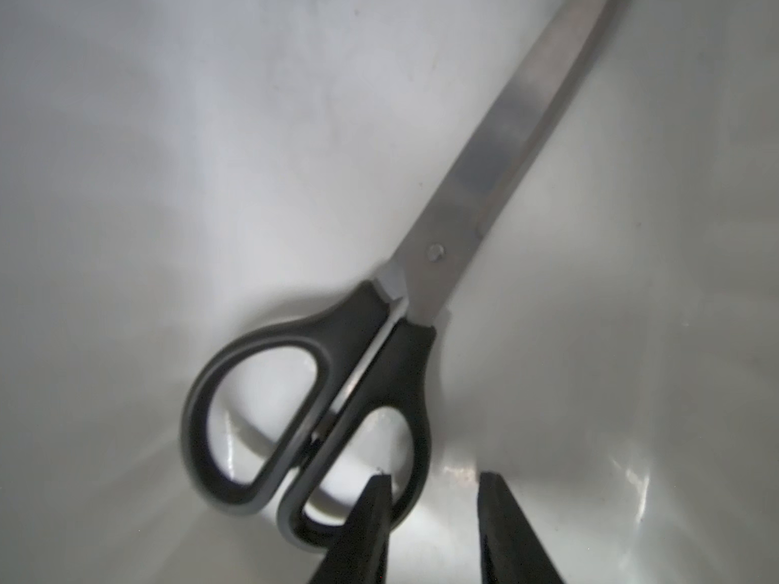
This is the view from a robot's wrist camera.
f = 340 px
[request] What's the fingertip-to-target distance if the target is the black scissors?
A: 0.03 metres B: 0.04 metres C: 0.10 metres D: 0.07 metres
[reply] B: 0.04 metres
